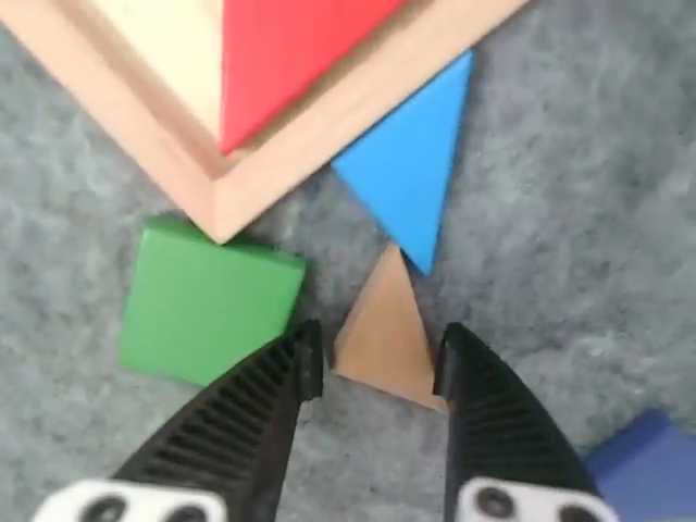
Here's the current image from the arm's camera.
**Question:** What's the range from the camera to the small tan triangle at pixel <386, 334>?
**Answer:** Approx. 0.121 metres

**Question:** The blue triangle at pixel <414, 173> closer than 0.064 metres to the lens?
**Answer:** No

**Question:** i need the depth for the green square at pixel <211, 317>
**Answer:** Approx. 0.114 metres

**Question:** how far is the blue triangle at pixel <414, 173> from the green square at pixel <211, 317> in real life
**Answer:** Approx. 0.057 metres

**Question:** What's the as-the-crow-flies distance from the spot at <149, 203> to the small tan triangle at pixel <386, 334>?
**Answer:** Approx. 0.064 metres

